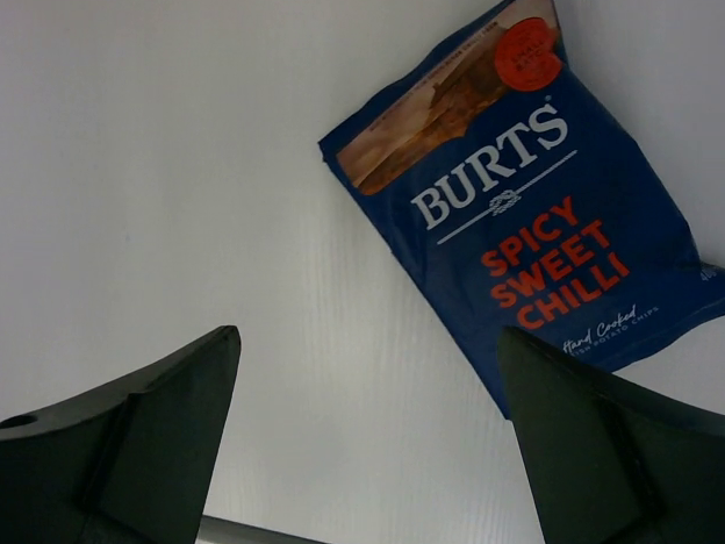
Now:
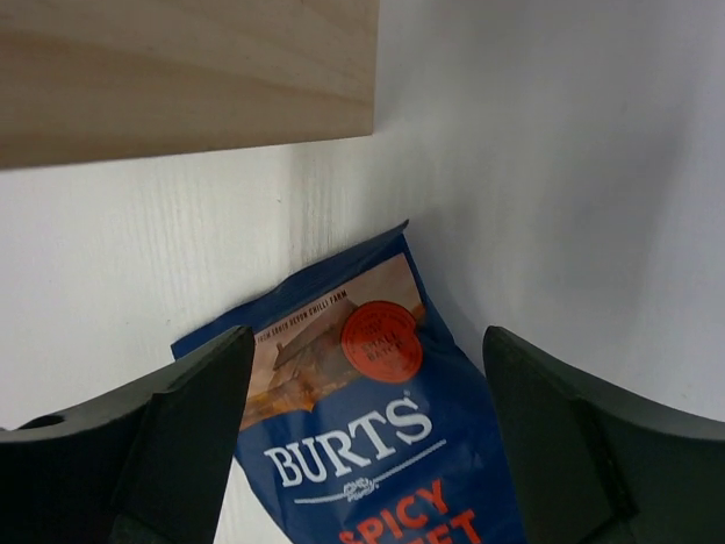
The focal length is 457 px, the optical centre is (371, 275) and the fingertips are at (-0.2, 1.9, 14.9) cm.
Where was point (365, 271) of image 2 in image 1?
[514, 0]
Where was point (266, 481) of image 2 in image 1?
[410, 237]
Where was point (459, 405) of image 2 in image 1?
[589, 112]
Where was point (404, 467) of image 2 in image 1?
[542, 177]
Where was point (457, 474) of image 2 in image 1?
[586, 184]
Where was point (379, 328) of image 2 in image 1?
[528, 39]
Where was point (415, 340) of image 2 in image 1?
[552, 54]
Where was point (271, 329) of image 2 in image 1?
[427, 76]
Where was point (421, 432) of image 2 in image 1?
[558, 138]
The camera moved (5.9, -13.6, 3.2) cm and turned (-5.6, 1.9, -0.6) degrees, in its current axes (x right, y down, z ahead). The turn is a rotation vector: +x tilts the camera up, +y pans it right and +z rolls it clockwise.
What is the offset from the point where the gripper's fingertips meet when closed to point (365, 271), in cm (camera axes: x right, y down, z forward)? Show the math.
In image 1: (514, 0)
Lens distortion: small
Corrected for the turn = (514, 0) rotated by (5.6, -1.9, 0.6) degrees = (510, -60)
Disparity in y = -60 - 271 = -331 px
Pixels from centre = -60 - 275 = -335 px
Depth = (focal length * move down - pixels from centre * move ahead) / disparity = (457 * (-13.6) - (-335) * 3.2) / (-331) = (-6215.2 - (-1072)) / (-331) = -5143.2 / (-331) = 15.5 cm
Right of the camera = (x - centre x) * depth / focal length = (365 - 371) * 15.5 / 457 = -0.2 cm
Down from the camera = (y - centre y) * depth / focal length = (271 - 275) * 15.5 / 457 = -0.1 cm
From the fingertips = (right, down, depth) - fingertips = (-0.2, -0.1, 15.5) - (-0.2, 1.9, 14.9) = (0.0, -2.0, 0.6) cm
Is that point where the fingertips would close? no
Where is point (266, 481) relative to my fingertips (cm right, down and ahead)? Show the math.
In image 1: (410, 237)
Lens distortion: small
Corrected for the turn = (410, 237) rotated by (5.6, -1.9, 0.6) degrees = (396, 192)
Disparity in y = 192 - 481 = -289 px
Pixels from centre = 192 - 275 = -83 px
Depth = (focal length * move down - pixels from centre * move ahead) / disparity = (457 * (-13.6) - (-83) * 3.2) / (-289) = (-6215.2 - (-265.6)) / (-289) = -5949.6 / (-289) = 20.6 cm
Right of the camera = (x - centre x) * depth / focal length = (266 - 371) * 20.6 / 457 = -4.7 cm
Down from the camera = (y - centre y) * depth / focal length = (481 - 275) * 20.6 / 457 = 9.3 cm
From the fingertips = (right, down, depth) - fingertips = (-4.7, 9.3, 20.6) - (-0.2, 1.9, 14.9) = (-4.5, 7.4, 5.7) cm
Is that point where the fingertips would close? no
